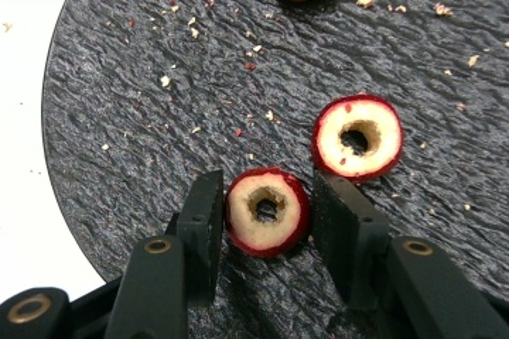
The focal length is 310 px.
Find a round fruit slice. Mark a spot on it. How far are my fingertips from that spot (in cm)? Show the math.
Where the fingertips would meet: pixel (265, 192), depth ~ 11.2 cm
Round fruit slice: pixel (267, 206), depth ~ 10.0 cm
Forward = object depth - fingertip depth = 10.0 - 11.2 = -1.2 cm
Right of the fingertips ~ 0.0 cm
Down from the fingertips ~ 0.4 cm
Straight-line distance = sqrt(forward**2 + right**2 + down**2) = sqrt((-1.2)**2 + 0.0**2 + 0.4**2) = 1.3 cm
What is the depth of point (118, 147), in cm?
13.3
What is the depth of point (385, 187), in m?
0.11
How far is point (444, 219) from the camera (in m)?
0.10
